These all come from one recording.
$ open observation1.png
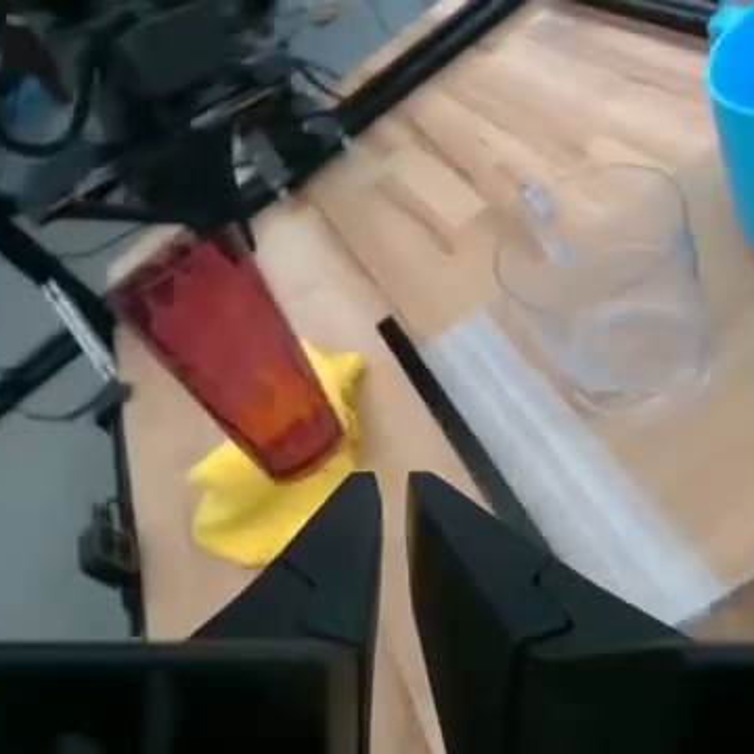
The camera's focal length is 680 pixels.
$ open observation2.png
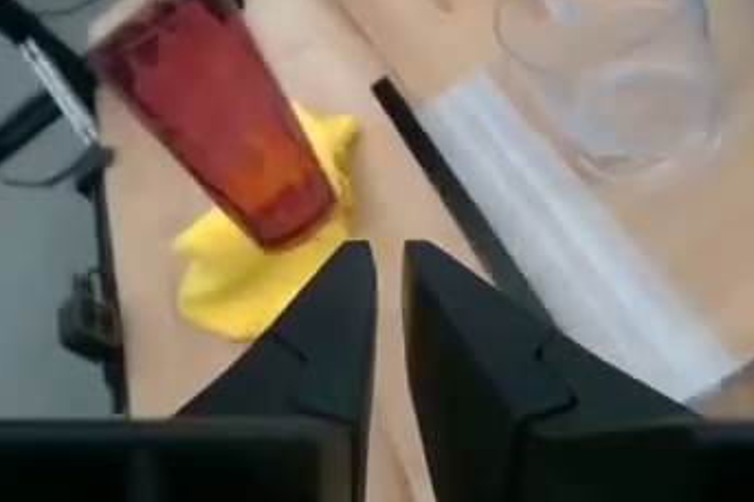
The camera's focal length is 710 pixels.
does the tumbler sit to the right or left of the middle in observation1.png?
left
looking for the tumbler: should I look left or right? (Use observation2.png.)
left
